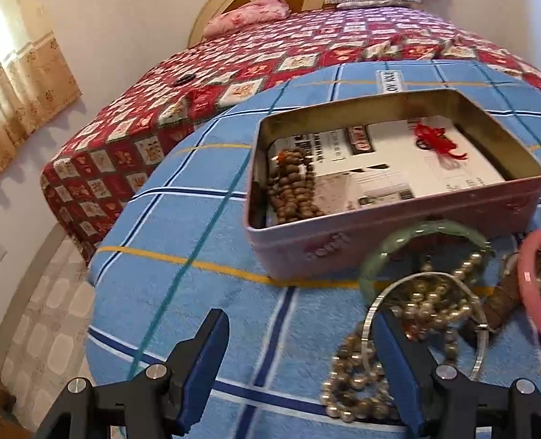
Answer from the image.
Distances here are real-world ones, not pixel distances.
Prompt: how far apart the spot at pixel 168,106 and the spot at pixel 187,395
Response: 690 mm

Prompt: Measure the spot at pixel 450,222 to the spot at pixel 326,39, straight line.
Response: 804 mm

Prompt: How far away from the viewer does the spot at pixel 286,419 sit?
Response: 113 mm

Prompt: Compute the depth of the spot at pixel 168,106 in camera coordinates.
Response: 633 mm

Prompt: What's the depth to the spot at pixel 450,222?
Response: 132 mm

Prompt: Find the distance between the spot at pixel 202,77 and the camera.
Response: 774 mm

